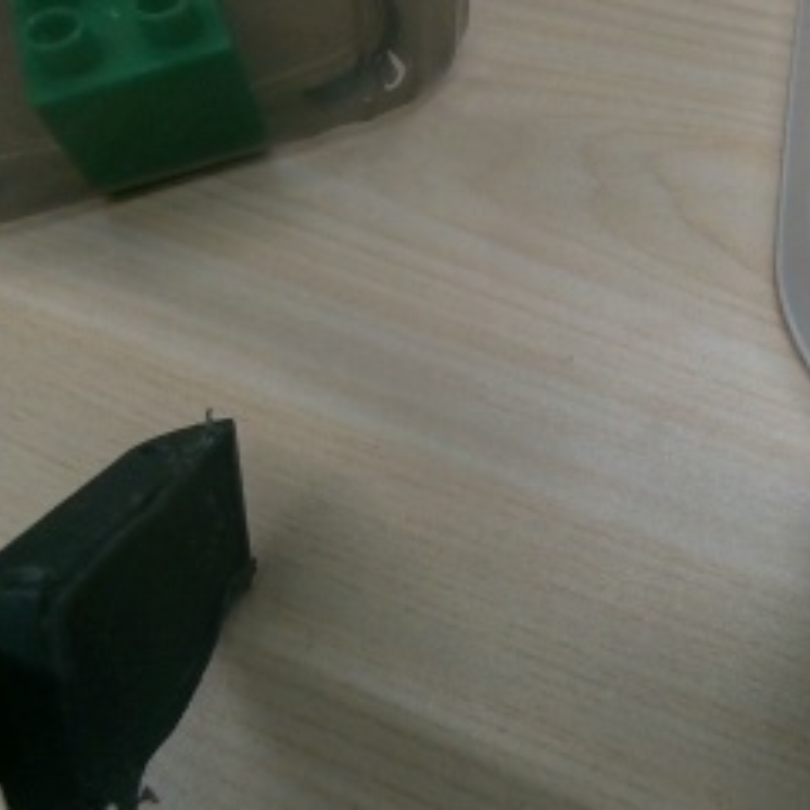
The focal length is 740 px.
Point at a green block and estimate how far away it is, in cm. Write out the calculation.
Location: (136, 79)
Edges: (34, 104), (233, 54)
Apparent size = √((233 - 34)² + (104 - 54)²) = 205 px
Actual size ≈ 3.1 cm
Distance from the camera = focal length · actual size / apparent size = 740 · 3.1 / 205 = 11.2 cm
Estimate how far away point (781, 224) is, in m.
0.12
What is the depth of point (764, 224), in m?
0.13
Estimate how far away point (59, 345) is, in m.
0.12
